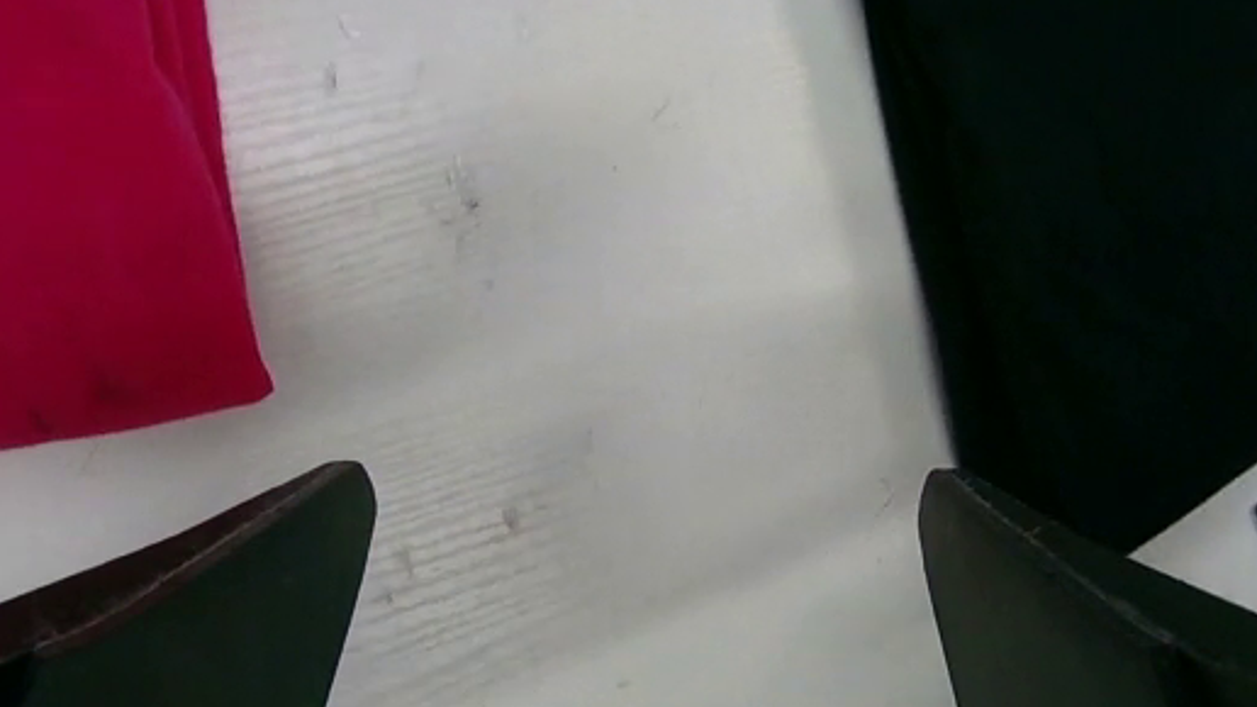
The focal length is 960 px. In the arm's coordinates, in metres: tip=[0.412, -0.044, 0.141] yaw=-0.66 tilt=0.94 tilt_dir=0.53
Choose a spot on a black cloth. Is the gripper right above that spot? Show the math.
Black cloth: pixel (1168, 30)
Spot straight below the gripper: (465, 425)
Error right in the picture: about 0.220 m
Error up in the picture: about 0.125 m
Picture right, in the arm's axes = (cos(yaw), sin(yaw)) = (cos(-0.66), sin(-0.66)) = (0.790, -0.613)
Picture up, in the arm's axes = (-sin(yaw), cos(yaw)) = (0.613, 0.790)
Move = error right * picture right + error up * picture up = 0.220 * (0.790, -0.613) + 0.125 * (0.613, 0.790) = (0.250, -0.036) m
New position = tip + move = (0.412, -0.044) + (0.250, -0.036) = (0.662, -0.080) m
Length of the move = sqrt(0.250^2 + (-0.036)^2) = 0.253 m
Lined up (within 0.02 m)? 0.253 >= 0.02, so no
